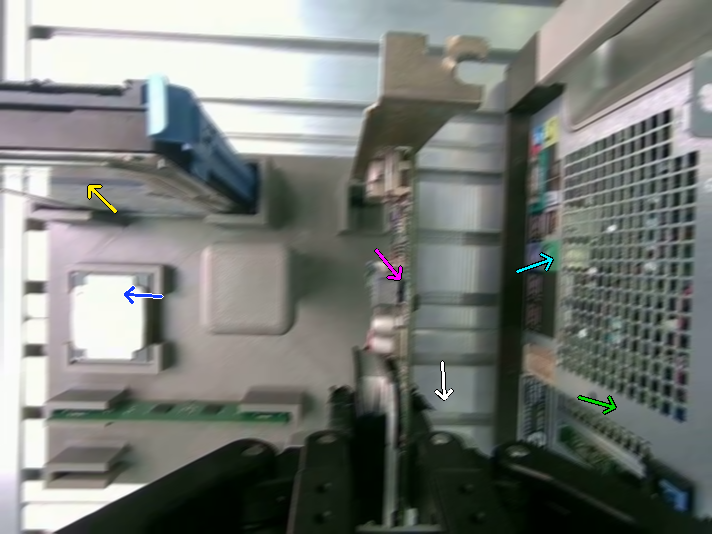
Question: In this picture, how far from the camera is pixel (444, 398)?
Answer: ~28.8 cm

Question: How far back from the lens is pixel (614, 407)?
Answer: ~18.3 cm

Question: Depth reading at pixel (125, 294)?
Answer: ~25.6 cm

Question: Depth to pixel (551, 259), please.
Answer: ~24.3 cm

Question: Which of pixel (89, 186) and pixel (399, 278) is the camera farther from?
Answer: pixel (89, 186)

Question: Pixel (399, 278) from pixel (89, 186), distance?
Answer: ~12.4 cm

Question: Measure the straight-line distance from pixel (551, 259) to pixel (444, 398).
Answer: ~11.3 cm

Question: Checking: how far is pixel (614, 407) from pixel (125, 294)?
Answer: ~25.9 cm

